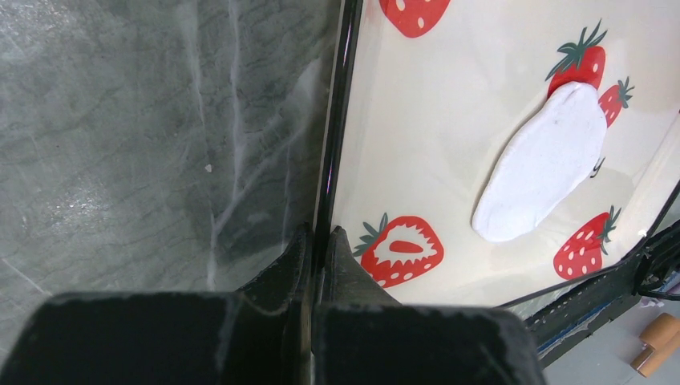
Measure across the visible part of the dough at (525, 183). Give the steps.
Actual span ≈ 10.2 cm
Edge pixels: (479, 234), (599, 103)
Span in pixels = √((599 - 479)² + (234 - 103)²) = 178 px
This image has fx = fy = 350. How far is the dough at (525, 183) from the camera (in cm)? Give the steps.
Distance = focal length × actual span / span in pixels = 350 × 10.2 / 178 = 20.1 cm
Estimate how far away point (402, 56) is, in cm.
13.5
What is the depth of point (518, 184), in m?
0.199
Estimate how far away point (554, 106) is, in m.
0.182
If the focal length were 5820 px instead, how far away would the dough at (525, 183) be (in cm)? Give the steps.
Distance = focal length × actual span / span in pixels = 5820 × 10.2 / 178 = 333.5 cm
